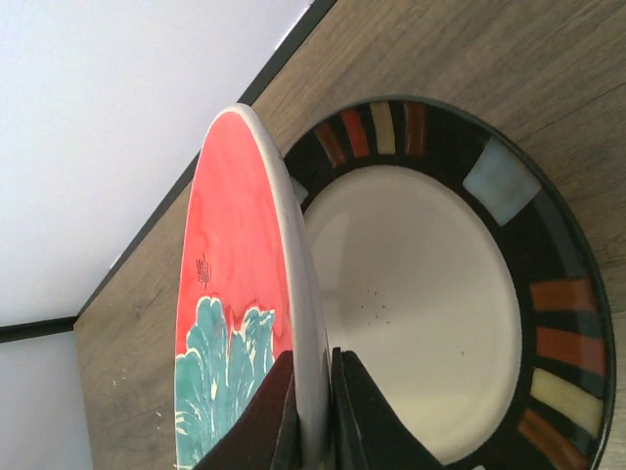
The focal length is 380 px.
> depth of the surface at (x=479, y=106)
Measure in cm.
21.2
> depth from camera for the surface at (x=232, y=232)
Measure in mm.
204
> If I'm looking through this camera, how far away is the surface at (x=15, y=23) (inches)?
10.6
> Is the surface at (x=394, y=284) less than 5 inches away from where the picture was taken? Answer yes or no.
No.
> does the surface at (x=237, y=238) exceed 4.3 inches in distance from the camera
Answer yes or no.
Yes.
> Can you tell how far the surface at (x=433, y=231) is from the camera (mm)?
192
